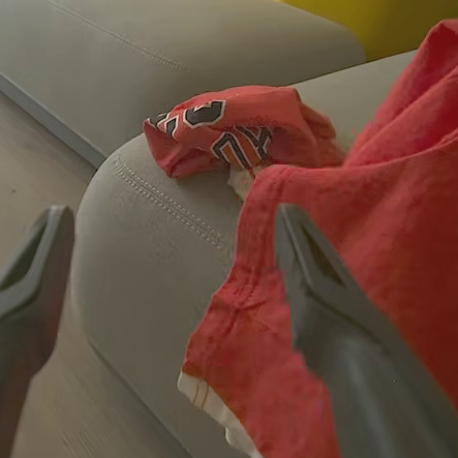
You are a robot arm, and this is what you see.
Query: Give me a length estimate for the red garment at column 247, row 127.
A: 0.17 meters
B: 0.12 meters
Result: A
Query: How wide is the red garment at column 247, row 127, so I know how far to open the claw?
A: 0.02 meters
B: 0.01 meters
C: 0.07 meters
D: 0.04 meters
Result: C
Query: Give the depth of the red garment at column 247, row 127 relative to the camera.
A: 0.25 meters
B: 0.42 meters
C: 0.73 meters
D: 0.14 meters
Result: B
